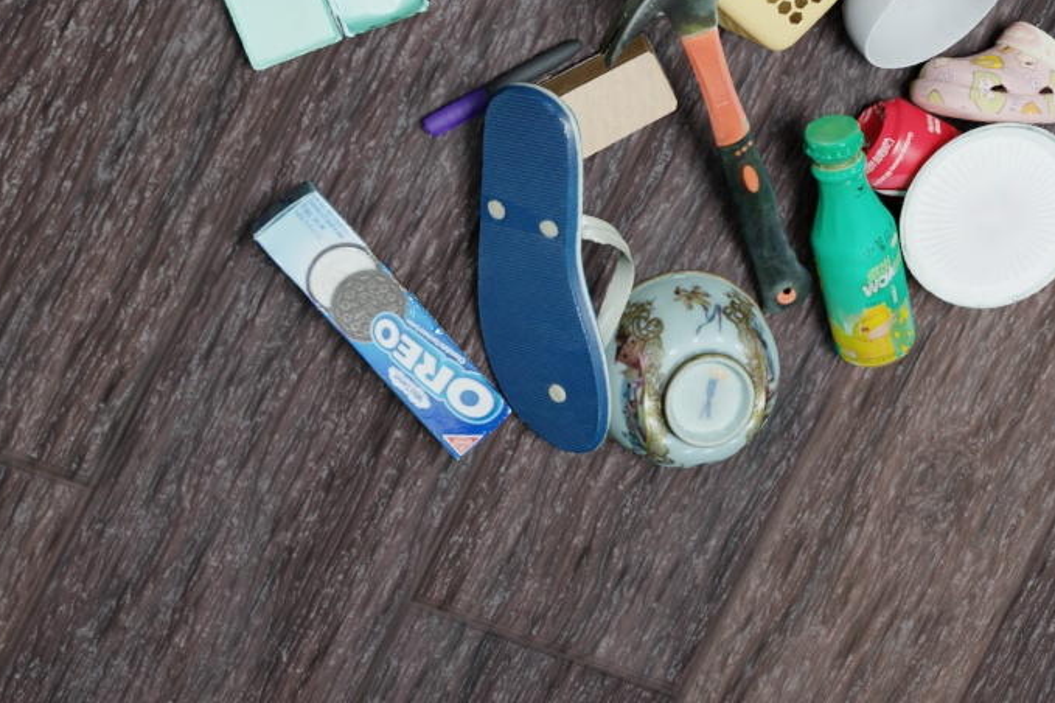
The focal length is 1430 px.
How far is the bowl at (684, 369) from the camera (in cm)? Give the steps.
Endpoints: (691, 271), (691, 467)
Real size ~ 15.2 cm
Size in the image = 467 - 271 = 196 px
Depth = focal length * real size / size in the image = 1430 * 15.2 / 196 = 110.9 cm
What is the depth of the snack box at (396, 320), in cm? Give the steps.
Endpoints: (274, 202), (487, 435)
Real size ~ 23.1 cm
Size in the image = sqrt((487 - 274)**2 + (435 - 202)**2) = 316 px
Depth = focal length * real size / size in the image = 1430 * 23.1 / 316 = 104.5 cm
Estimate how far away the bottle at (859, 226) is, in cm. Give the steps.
Endpoints: (828, 114), (881, 366)
Real size ~ 20.1 cm
Size in the image = sqrt((881 - 828)**2 + (366 - 114)**2) = 258 px
Depth = focal length * real size / size in the image = 1430 * 20.1 / 258 = 111.4 cm
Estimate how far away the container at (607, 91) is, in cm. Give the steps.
Endpoints: (572, 115), (662, 67)
Real size ~ 7.6 cm
Size in the image = sqrt((662 - 572)**2 + (115 - 67)**2) = 102 px
Depth = focal length * real size / size in the image = 1430 * 7.6 / 102 = 106.5 cm
